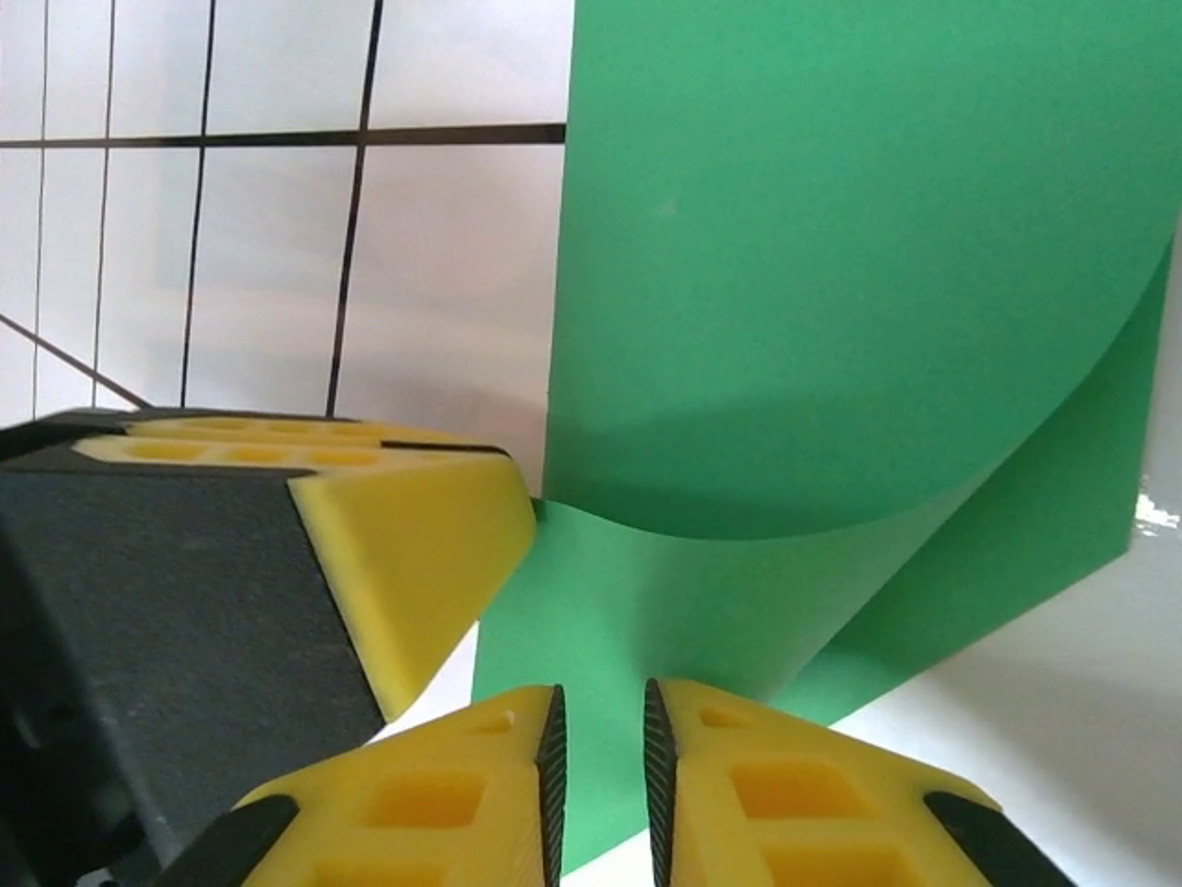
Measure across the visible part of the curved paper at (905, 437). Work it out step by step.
Physical size: about 9.4 cm
Edges: (551, 382), (1139, 474)
Apparent size = sqrt((1139 - 551)^2 + (474 - 382)^2) = 595 px
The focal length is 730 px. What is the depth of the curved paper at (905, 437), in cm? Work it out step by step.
Distance from the camera = focal length * physical size / apparent size = 730 * 9.4 / 595 = 11.5 cm
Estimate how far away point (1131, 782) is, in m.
0.085
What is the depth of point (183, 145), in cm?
25.7
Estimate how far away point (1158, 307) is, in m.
0.082
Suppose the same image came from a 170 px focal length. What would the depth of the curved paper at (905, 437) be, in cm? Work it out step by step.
Distance from the camera = focal length * physical size / apparent size = 170 * 9.4 / 595 = 2.7 cm
